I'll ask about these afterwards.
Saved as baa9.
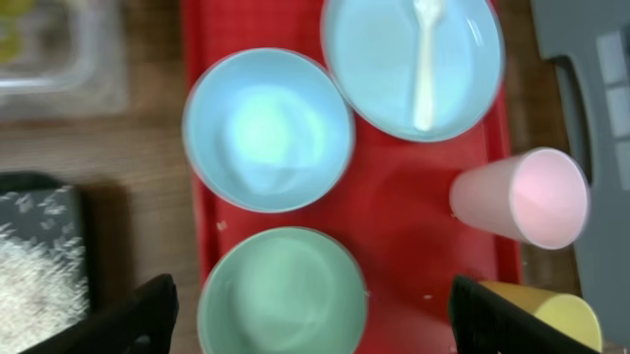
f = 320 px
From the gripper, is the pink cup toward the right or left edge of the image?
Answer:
Right
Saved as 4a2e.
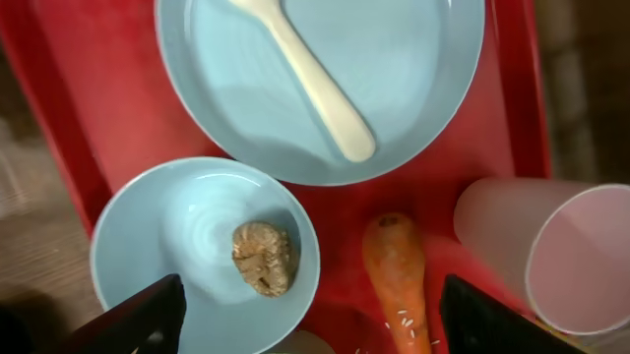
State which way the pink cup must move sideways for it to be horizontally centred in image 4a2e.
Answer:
Left
